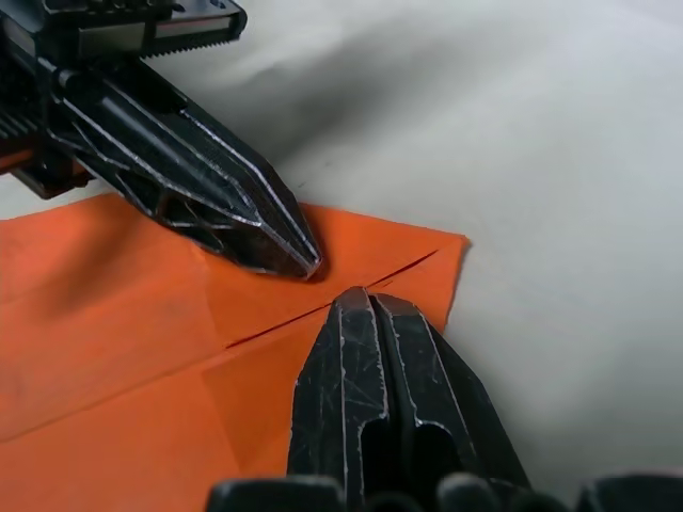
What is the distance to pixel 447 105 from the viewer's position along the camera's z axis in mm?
151

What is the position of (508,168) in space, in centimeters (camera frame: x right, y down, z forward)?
(5.3, -2.7, 13.1)

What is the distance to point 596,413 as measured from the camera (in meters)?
0.09

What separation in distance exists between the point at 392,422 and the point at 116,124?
0.09 metres

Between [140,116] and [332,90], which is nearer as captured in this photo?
[140,116]

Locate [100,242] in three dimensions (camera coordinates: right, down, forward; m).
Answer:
(-0.069, -0.003, 0.120)

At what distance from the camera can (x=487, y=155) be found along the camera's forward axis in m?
0.14

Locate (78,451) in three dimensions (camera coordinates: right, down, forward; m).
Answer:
(-0.057, 0.043, 0.089)

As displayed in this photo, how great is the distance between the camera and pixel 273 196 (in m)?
0.10

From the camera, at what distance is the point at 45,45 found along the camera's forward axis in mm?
88

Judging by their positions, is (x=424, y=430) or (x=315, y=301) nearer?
(x=424, y=430)

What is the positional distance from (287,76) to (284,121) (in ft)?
0.09

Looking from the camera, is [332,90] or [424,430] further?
[332,90]

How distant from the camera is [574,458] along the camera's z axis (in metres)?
0.08

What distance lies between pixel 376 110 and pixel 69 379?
0.12m

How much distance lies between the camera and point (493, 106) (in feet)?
0.49

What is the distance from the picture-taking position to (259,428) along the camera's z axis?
0.291 feet

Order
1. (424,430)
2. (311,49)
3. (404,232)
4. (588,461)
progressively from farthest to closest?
(311,49) > (404,232) > (588,461) > (424,430)

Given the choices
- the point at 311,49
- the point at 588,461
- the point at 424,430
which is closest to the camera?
the point at 424,430

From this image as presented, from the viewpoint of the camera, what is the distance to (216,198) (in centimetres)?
9.6

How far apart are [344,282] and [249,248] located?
26 millimetres

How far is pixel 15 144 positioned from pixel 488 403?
12.1cm

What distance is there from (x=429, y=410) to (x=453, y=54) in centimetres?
15.2
